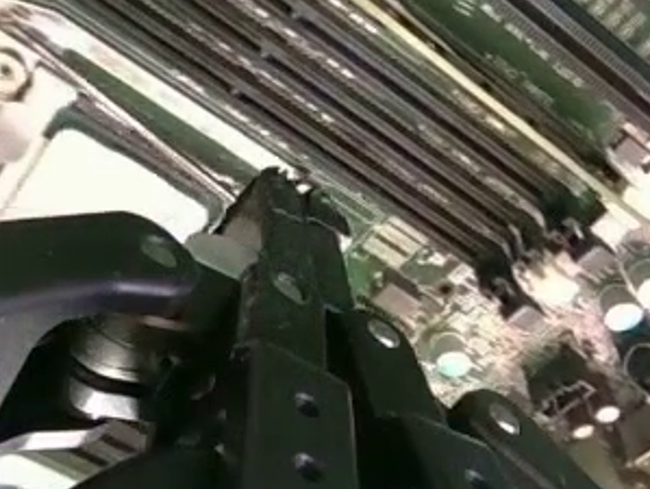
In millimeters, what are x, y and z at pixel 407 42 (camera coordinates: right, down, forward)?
(16, -40, 177)

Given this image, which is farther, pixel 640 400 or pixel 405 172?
pixel 640 400

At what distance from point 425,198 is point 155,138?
6.1cm

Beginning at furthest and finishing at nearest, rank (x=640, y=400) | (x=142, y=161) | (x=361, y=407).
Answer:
(x=640, y=400) > (x=142, y=161) > (x=361, y=407)

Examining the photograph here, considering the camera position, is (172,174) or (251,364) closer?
(251,364)

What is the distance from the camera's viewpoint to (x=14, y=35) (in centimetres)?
17.0

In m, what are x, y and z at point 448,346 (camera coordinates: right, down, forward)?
(0.030, 0.025, 0.218)

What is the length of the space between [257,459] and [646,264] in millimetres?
155

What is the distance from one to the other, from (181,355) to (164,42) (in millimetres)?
85

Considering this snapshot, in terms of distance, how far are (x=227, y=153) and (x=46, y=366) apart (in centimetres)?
9.4

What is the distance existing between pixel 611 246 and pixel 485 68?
4.6 centimetres

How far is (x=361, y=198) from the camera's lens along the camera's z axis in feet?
0.66

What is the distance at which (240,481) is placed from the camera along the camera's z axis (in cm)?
7.6

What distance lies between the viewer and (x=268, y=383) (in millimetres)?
91

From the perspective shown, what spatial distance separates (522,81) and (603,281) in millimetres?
58

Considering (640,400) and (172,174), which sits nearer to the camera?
(172,174)

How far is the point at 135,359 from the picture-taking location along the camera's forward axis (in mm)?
107

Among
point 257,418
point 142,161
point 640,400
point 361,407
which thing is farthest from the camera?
point 640,400

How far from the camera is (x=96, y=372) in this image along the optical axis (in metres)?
0.10

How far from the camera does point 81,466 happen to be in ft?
0.81

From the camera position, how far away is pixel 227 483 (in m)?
0.08

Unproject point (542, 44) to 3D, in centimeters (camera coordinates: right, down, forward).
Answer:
(4.1, -3.8, 17.1)

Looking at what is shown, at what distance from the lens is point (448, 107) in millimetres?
184
